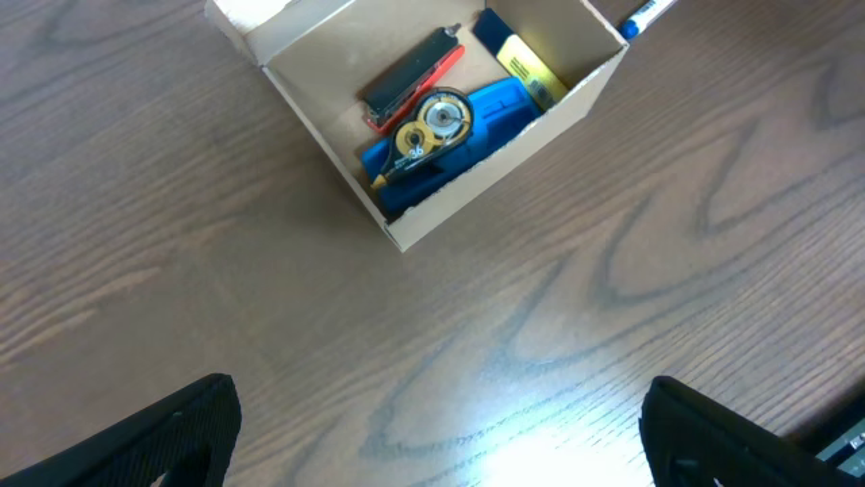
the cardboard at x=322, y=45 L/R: left
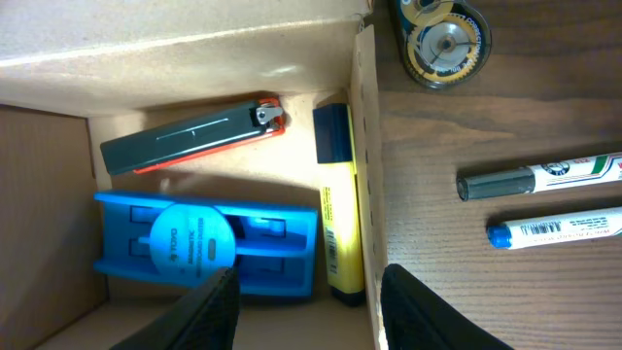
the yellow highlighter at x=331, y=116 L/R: right
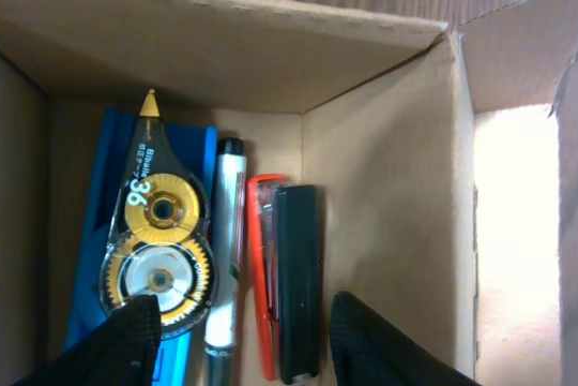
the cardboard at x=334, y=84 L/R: right
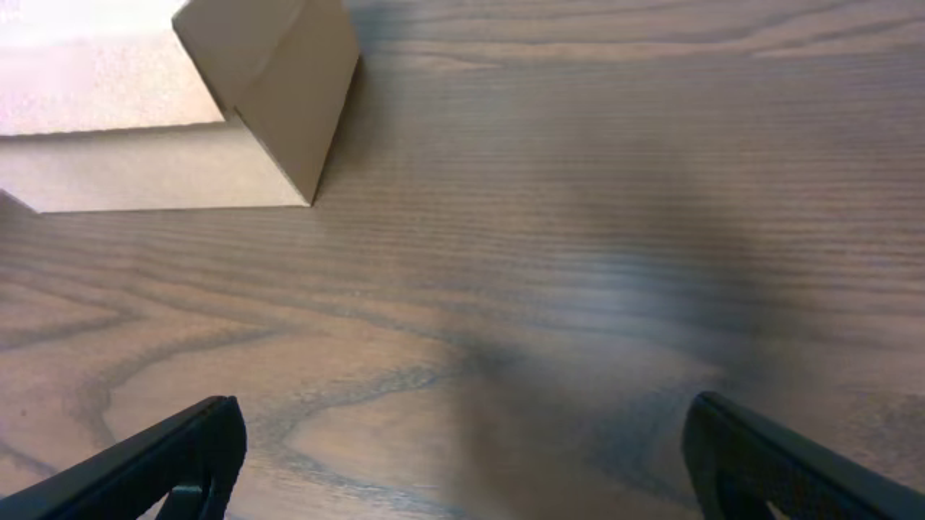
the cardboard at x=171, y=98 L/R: left
